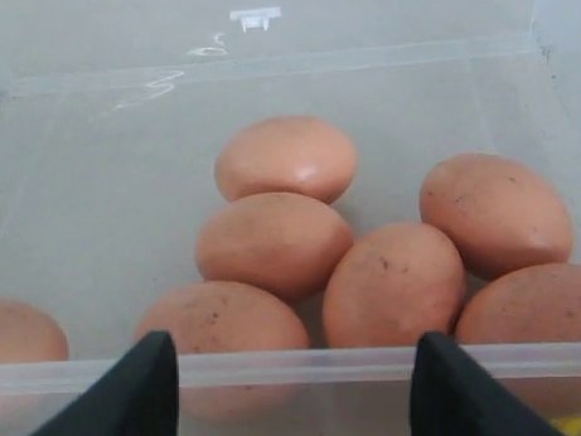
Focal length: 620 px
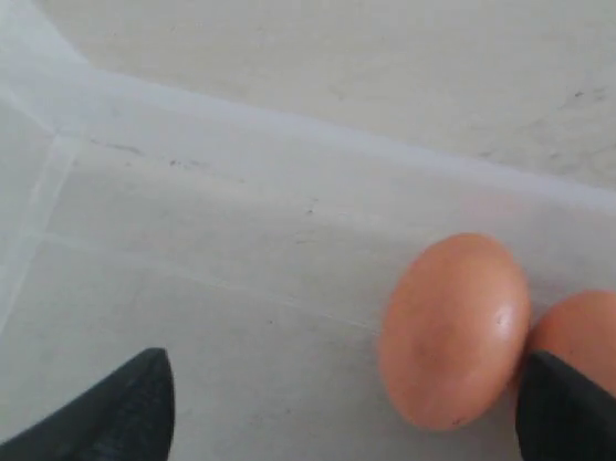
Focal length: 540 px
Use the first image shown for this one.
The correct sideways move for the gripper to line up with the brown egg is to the right.
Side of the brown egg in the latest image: right.
